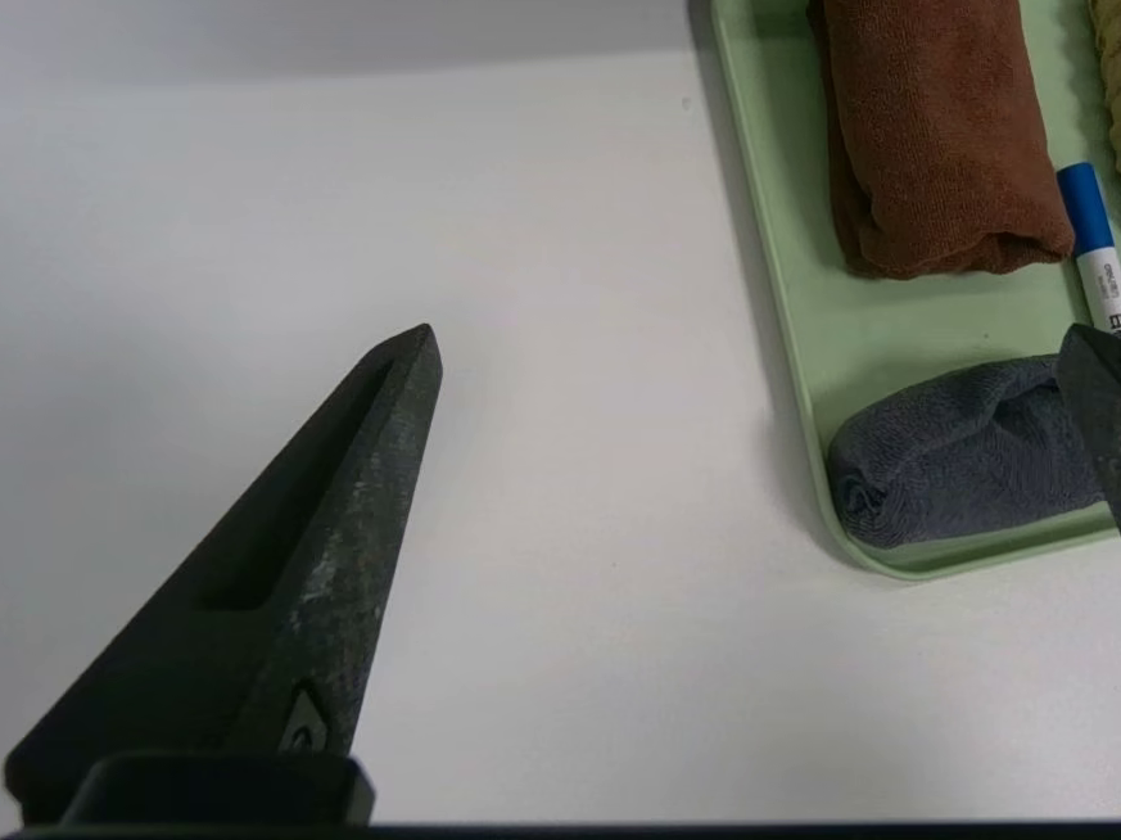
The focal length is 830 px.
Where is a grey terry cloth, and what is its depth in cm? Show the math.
Pixel: (958, 459)
Edges: (933, 379), (978, 533)
Span in the image = sqrt((978 - 933)**2 + (533 - 379)**2) = 160 px
True span ~ 5.4 cm
Depth = focal length * true span / span in the image = 830 * 5.4 / 160 = 28.0 cm
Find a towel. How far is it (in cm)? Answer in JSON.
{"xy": [947, 206], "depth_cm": 28.6}
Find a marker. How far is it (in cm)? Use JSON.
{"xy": [1107, 292], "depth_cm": 33.6}
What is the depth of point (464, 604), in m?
0.280
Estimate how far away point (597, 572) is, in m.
0.290
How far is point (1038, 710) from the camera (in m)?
0.309
